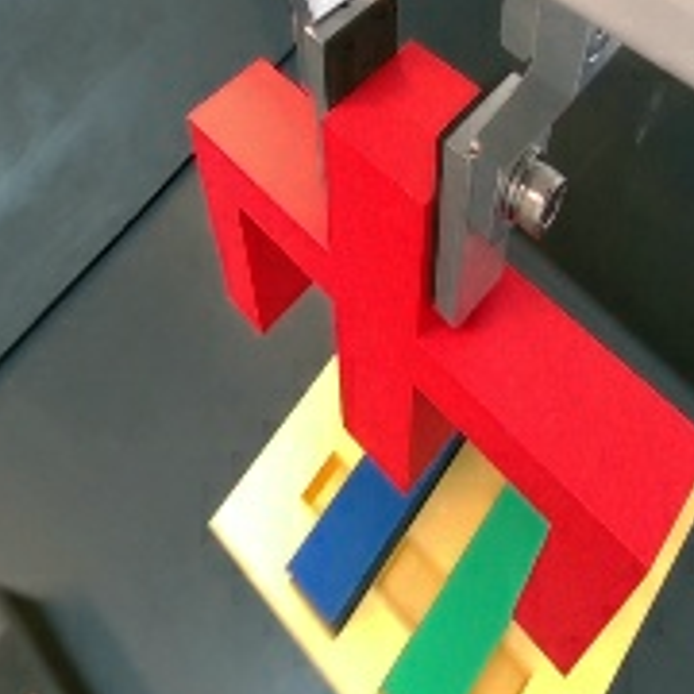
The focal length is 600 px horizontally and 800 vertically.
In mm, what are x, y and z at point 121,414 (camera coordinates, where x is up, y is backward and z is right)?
(-40, -485, -179)

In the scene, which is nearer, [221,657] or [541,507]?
[541,507]

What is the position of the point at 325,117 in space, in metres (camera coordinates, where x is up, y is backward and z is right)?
(0.038, -0.135, -0.005)

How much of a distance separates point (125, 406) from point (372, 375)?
1.193 feet

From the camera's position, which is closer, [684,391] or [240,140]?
[240,140]

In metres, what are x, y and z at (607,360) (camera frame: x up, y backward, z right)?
(-0.002, -0.140, 0.062)

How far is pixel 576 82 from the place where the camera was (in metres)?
0.100

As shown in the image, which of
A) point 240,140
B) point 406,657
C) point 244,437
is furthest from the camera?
point 244,437

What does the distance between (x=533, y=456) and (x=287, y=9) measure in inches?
21.17

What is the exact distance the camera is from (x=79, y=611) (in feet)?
1.429

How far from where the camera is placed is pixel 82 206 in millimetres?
524

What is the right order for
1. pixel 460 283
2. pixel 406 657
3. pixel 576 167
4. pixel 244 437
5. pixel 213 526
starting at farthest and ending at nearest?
pixel 244 437 → pixel 576 167 → pixel 213 526 → pixel 406 657 → pixel 460 283

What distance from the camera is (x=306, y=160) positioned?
17.5 cm

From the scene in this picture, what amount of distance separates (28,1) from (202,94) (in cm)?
14.4

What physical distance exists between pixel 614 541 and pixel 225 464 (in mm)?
372

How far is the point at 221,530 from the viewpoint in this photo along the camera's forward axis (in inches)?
15.29

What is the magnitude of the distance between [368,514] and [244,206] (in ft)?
0.671

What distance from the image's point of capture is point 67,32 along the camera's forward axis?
0.511 metres

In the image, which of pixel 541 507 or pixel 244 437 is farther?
pixel 244 437

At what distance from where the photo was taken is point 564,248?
471mm

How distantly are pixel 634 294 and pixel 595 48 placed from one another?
38.6cm

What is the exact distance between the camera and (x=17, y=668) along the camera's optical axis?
0.419 m

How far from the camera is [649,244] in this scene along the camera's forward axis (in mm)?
408
